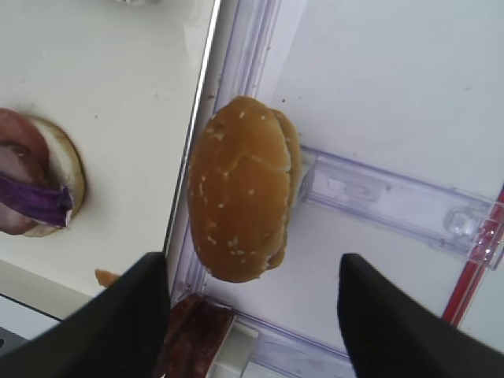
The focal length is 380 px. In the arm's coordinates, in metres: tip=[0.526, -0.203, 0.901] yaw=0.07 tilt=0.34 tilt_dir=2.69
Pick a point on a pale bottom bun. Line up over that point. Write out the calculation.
Pale bottom bun: at (65, 168)
Spot straight below the gripper: (279, 241)
Error right in the image ≈ -0.168 m
Error up in the image ≈ 0.005 m
Image right, in the arm's axes = (cos(yaw), sin(yaw)) = (cos(0.07), sin(0.07)) = (0.998, 0.070)
Image up, in the arm's axes = (-sin(yaw), cos(yaw)) = (-0.070, 0.998)
Move = error right × image right + error up × image up = -0.168 × (0.998, 0.070) + 0.005 × (-0.070, 0.998) = (-0.168, -0.007) m
Target = tip + move = (0.526, -0.203) + (-0.168, -0.007) = (0.358, -0.210) m
Length of the move = √((-0.168)² + (-0.007)²) = 0.168 m
Already lined up (within 0.02 m)? 0.168 ≥ 0.02, so no
